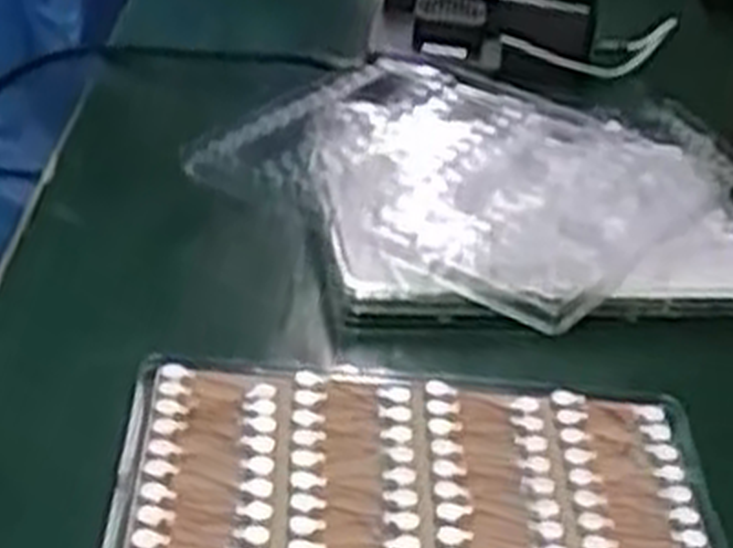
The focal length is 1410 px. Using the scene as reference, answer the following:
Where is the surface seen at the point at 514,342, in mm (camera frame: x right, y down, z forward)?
(64, 30, 606)

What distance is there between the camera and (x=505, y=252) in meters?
0.618

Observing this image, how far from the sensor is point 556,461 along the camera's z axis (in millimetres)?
521

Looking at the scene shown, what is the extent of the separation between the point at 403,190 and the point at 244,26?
495mm

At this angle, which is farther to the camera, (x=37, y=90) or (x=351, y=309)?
(x=37, y=90)

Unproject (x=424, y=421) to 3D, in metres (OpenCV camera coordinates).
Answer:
(0.022, 0.056, 0.531)

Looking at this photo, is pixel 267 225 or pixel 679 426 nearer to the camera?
pixel 679 426

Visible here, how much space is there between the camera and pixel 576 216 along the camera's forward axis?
68.3 centimetres

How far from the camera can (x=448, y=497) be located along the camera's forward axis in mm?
496

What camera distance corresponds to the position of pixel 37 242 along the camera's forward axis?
0.665 metres

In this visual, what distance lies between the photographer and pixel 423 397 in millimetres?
544

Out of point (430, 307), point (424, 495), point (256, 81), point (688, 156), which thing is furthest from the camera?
point (256, 81)

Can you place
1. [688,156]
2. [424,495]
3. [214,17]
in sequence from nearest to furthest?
[424,495] < [688,156] < [214,17]

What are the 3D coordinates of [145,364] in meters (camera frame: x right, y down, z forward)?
(-0.085, 0.035, 0.548)

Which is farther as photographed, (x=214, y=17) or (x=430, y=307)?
(x=214, y=17)

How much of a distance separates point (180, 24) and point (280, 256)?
499 mm

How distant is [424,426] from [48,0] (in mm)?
749

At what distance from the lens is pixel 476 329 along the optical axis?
2.005 ft

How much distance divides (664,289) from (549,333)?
7.0cm

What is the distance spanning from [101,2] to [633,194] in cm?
56.6

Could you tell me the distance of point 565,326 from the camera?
605 mm

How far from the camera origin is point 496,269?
0.606 m

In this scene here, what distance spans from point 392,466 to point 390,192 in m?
0.165
